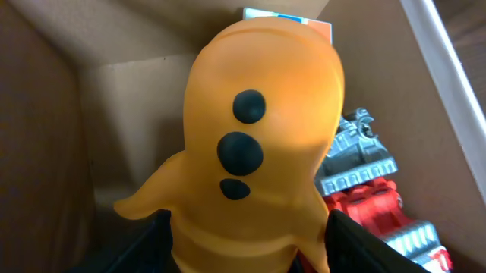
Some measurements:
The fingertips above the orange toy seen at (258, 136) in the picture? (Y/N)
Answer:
N
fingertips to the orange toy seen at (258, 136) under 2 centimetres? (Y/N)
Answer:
N
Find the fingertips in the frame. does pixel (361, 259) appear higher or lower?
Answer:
lower
